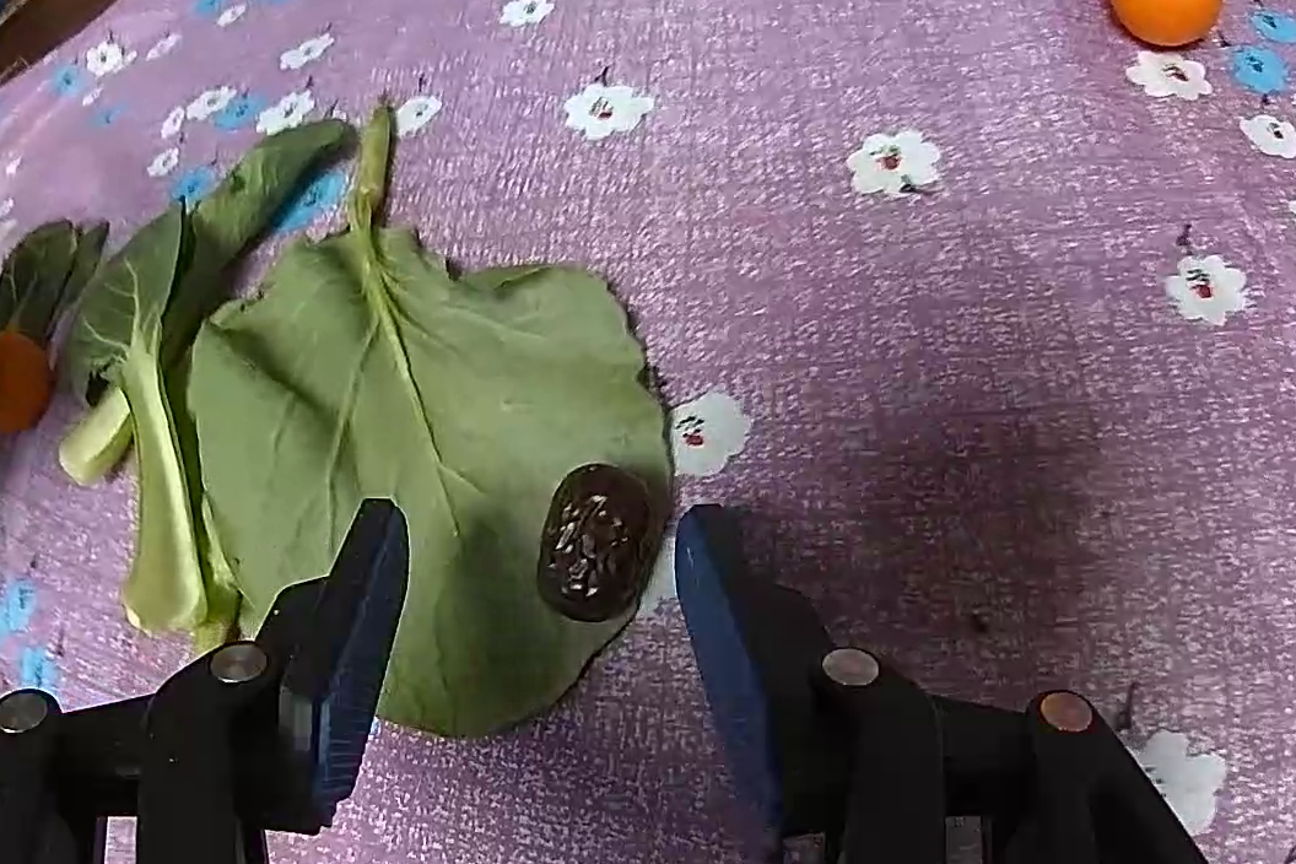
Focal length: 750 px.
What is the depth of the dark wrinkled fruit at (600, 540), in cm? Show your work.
True size ≈ 2.7 cm
Endpoints: (574, 620), (624, 469)
Apparent size = √((624 - 574)² + (620 - 469)²) = 159 px
Depth = focal length × true size / apparent size = 750 × 2.7 / 159 = 12.7 cm
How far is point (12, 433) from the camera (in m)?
0.223
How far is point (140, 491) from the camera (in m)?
0.165
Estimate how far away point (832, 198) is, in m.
0.160
